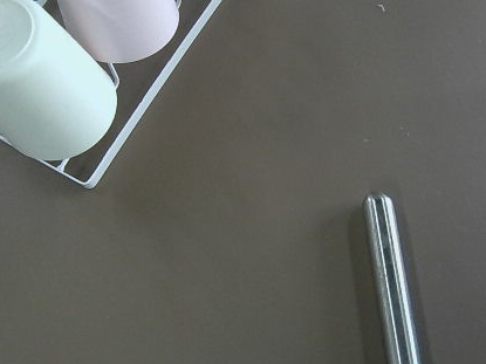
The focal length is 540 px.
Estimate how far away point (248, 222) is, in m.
0.421
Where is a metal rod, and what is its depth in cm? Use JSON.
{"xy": [402, 352], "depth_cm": 38.3}
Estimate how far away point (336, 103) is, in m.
0.450
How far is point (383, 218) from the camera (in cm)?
40.9
